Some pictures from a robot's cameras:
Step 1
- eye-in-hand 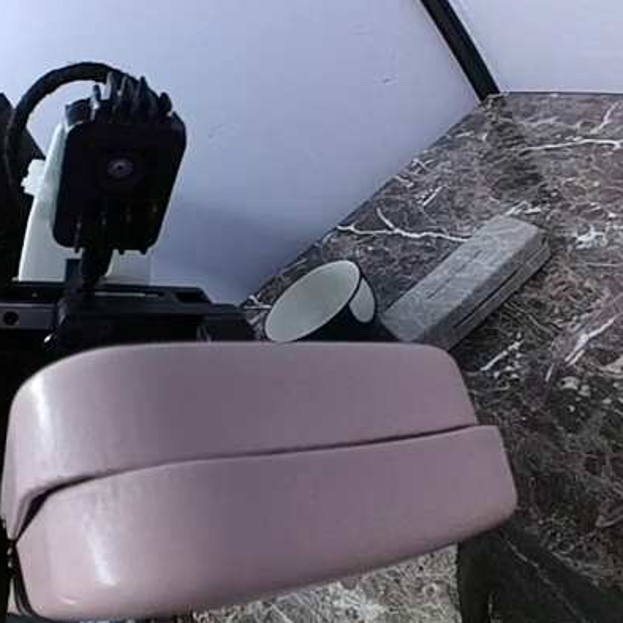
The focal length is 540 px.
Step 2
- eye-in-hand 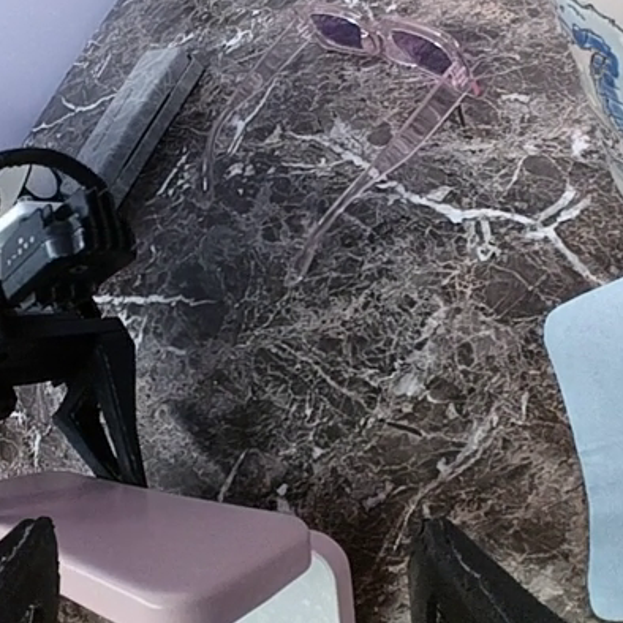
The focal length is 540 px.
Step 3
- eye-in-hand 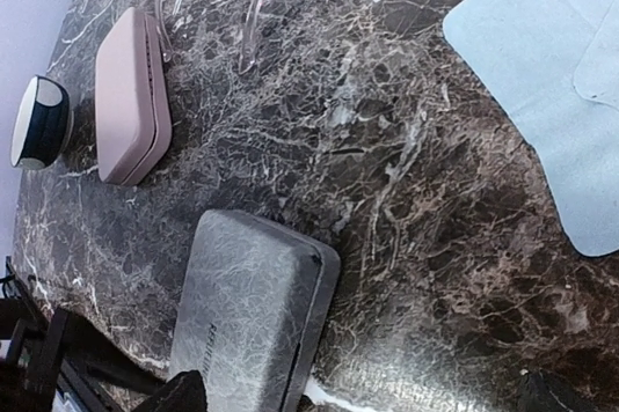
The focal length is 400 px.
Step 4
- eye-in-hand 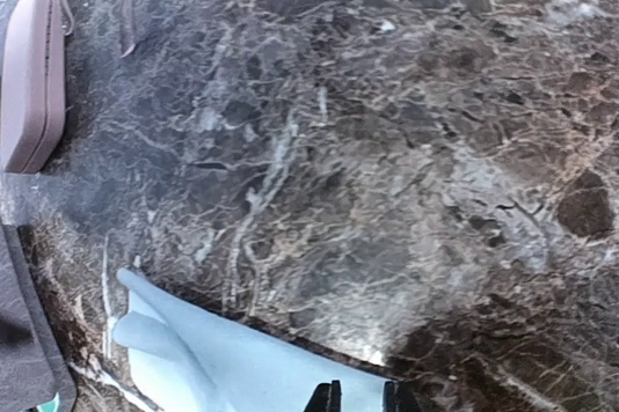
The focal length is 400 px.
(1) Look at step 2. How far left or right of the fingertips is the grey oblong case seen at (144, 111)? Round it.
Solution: left by 8 cm
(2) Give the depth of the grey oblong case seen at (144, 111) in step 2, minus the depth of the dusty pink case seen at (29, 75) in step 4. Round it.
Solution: 25 cm
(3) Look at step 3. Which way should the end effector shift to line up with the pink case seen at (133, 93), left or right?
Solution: left
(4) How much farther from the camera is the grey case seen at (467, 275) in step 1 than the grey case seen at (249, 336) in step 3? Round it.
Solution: 28 cm
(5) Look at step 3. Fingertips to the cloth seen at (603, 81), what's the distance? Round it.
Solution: 14 cm
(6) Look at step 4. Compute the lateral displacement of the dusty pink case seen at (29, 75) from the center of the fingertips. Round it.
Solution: left by 21 cm
